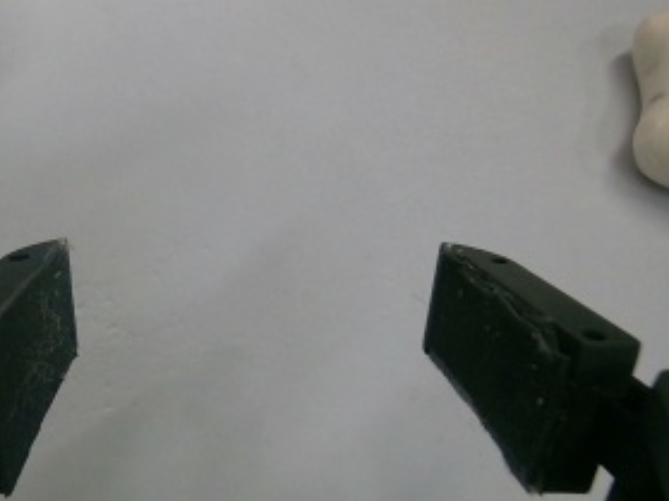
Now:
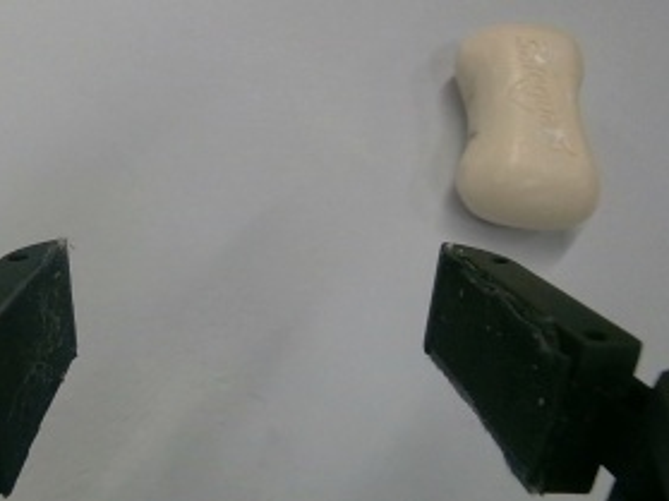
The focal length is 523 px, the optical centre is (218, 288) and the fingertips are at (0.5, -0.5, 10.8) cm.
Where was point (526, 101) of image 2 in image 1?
out of view
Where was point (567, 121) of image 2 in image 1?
out of view
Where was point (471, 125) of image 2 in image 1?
[648, 92]
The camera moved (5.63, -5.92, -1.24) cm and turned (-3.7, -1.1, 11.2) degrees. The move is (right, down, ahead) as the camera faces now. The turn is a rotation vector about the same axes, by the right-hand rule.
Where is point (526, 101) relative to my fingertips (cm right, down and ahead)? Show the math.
Match in image 1: out of view, so can't triangulate
Estimated depth ≈ 19.6 cm
Right of the camera ≈ 11.7 cm
Down from the camera ≈ -7.1 cm
From the fingertips = (right, down, depth) − fingertips = (11.7, -7.1, 19.6) − (0.5, -0.5, 10.8) = (11.2, -6.6, 8.8) cm
If I closed now, would that point be between the fingertips? no
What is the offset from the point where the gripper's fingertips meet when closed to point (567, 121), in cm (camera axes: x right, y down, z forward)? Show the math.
Match in image 1: out of view, so can't triangulate
Estimated depth ≈ 19.3 cm
Right of the camera ≈ 13.0 cm
Down from the camera ≈ -6.3 cm
From the fingertips = (right, down, depth) − fingertips = (13.0, -6.3, 19.3) − (0.5, -0.5, 10.8) = (12.5, -5.8, 8.5) cm
If I closed now, would that point be between the fingertips? no
